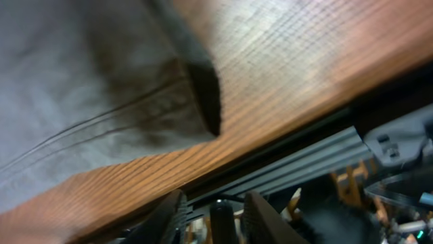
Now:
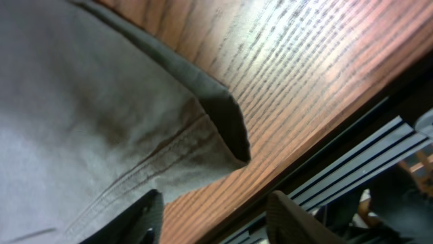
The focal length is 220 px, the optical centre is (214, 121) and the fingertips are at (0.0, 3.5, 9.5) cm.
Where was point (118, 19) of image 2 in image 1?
out of view
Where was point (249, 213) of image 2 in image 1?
[199, 189]
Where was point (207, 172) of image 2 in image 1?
[173, 139]
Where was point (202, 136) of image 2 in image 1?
[178, 101]
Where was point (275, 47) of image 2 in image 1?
[269, 29]
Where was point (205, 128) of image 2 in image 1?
[182, 93]
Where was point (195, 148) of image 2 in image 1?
[167, 111]
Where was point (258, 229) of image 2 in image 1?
[202, 206]
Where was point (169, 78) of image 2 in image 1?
[157, 29]
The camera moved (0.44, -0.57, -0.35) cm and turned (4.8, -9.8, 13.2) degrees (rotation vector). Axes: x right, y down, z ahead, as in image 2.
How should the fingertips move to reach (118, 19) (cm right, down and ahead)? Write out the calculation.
In image 1: out of view, so can't triangulate
Depth by eye ≈ 8.2 cm
Right of the camera = (x - centre x) * depth / focal length = (118 - 214) * 8.2 / 220 = -3.6 cm
Down from the camera = (y - centre y) * depth / focal length = (19 - 121) * 8.2 / 220 = -3.8 cm
From the fingertips = (right, down, depth) - fingertips = (-3.6, -3.8, 8.2) - (0.0, 3.5, 9.5) = (-3.6, -7.3, -1.3) cm
Would the fingertips close on that exact spot? no
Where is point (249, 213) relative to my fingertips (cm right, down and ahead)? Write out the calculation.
In image 1: (199, 189)
Lens distortion: small
With the camera's turn undone = (199, 189) rotated by (-4.8, 9.8, -13.2) degrees = (255, 208)
Shift in x = 255 - 249 = 6 px, too small to triangulate
Depth by eye ≈ 21.2 cm
Right of the camera = (x - centre x) * depth / focal length = (249 - 214) * 21.2 / 220 = 3.4 cm
Down from the camera = (y - centre y) * depth / focal length = (213 - 121) * 21.2 / 220 = 8.9 cm
From the fingertips = (right, down, depth) - fingertips = (3.4, 8.9, 21.2) - (0.0, 3.5, 9.5) = (3.4, 5.4, 11.7) cm
Would the fingertips close on that exact spot? no
